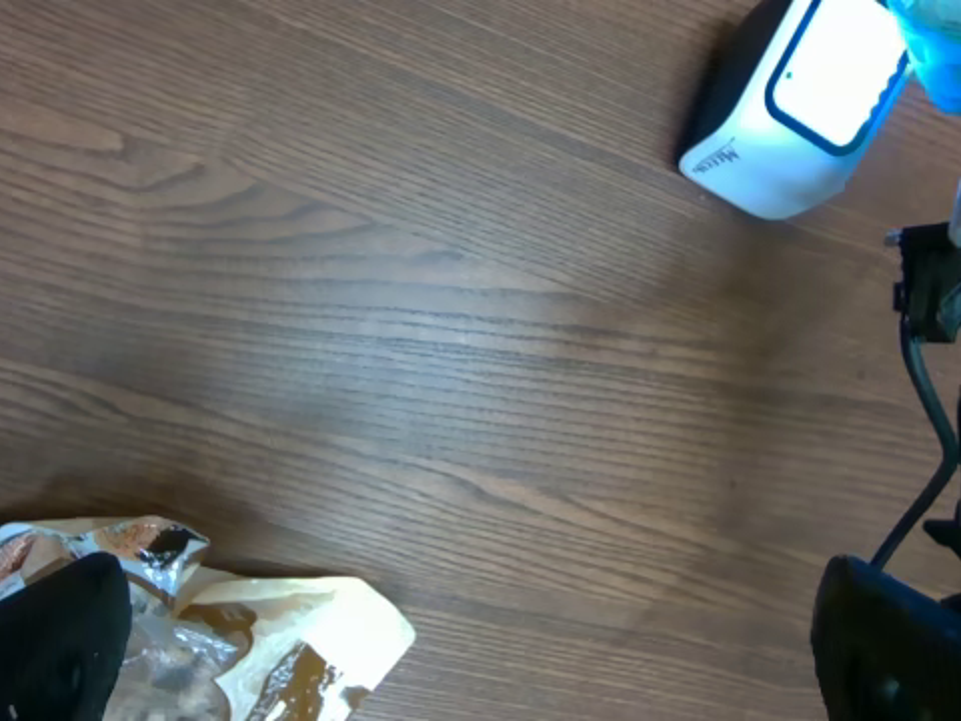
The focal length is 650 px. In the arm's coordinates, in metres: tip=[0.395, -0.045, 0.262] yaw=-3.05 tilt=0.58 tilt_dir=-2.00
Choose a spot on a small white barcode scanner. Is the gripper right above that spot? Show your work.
Small white barcode scanner: at (805, 87)
Going straight down, the gripper lands at: (307, 439)
Error right in the image ≈ 0.265 m
Error up in the image ≈ 0.202 m
Image right, in the arm's axes = (cos(yaw), sin(yaw)) = (cos(-3.05), sin(-3.05)) = (-0.996, -0.091)
Image up, in the arm's axes = (-sin(yaw), cos(yaw)) = (0.091, -0.996)
Move = error right × image right + error up × image up = 0.265 × (-0.996, -0.091) + 0.202 × (0.091, -0.996) = (-0.246, -0.225) m
Goal = tip + move = (0.395, -0.045) + (-0.246, -0.225) = (0.149, -0.270) m
Length of the move = √((-0.246)² + (-0.225)²) = 0.333 m
Lined up (within 0.02 m)? 0.333 ≥ 0.02, so no
